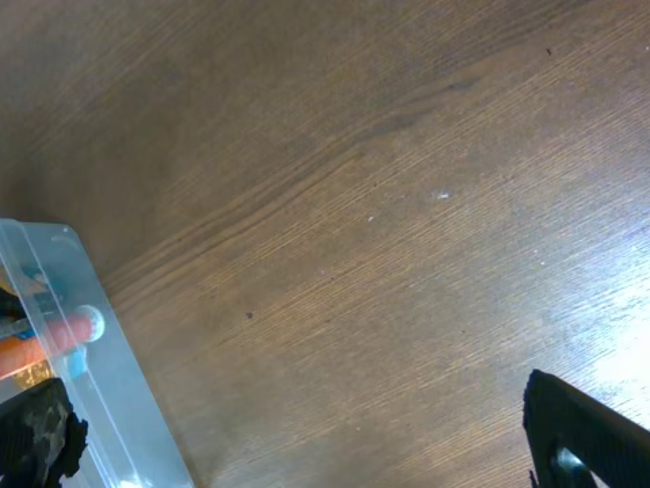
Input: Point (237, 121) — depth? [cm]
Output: Roughly 36.1 centimetres from the viewpoint.
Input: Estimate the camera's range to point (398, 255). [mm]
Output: 351 millimetres from the camera.
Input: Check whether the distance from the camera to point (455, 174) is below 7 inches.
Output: no
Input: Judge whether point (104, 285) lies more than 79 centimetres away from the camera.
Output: no
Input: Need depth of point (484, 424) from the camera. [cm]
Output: Close to 35.1 centimetres.
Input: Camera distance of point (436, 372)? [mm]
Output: 353 millimetres or so.
